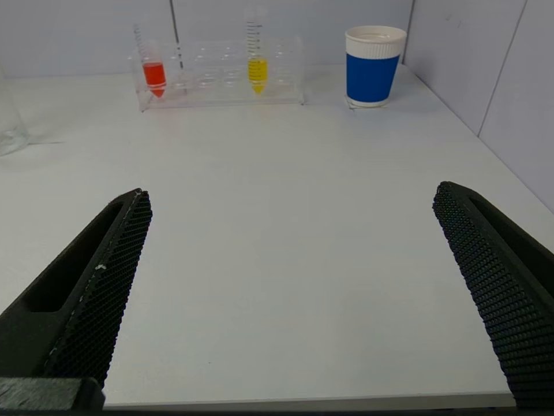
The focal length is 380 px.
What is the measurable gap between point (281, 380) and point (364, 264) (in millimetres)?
114

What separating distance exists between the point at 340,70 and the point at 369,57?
0.590 ft

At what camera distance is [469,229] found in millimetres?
104

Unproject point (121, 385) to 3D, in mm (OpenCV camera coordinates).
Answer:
(-92, 104, 215)

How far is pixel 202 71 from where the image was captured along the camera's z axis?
631 mm

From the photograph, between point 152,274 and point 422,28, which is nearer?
point 152,274

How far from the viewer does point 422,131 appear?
18.52 inches

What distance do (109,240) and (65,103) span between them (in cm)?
57.5

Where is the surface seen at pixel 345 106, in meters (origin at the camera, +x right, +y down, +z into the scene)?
(0.095, -0.142, 0.532)

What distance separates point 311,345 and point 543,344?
0.573 feet

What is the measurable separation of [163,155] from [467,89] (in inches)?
15.07

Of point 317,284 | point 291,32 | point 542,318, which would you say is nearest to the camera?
point 542,318

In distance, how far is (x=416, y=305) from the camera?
0.260 metres

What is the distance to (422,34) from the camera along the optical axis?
602mm

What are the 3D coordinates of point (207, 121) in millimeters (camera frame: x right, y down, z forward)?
(-93, -115, 502)

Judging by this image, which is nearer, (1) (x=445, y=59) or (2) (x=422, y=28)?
(1) (x=445, y=59)

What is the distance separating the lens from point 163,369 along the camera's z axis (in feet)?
0.733

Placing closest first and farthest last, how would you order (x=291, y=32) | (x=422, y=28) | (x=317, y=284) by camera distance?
(x=317, y=284), (x=422, y=28), (x=291, y=32)

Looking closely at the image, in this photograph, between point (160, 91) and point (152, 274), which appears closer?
point (152, 274)

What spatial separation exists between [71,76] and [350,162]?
0.551 metres

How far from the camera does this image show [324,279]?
28.0 centimetres

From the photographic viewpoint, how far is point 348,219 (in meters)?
0.336

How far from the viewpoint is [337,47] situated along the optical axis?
2.186 ft
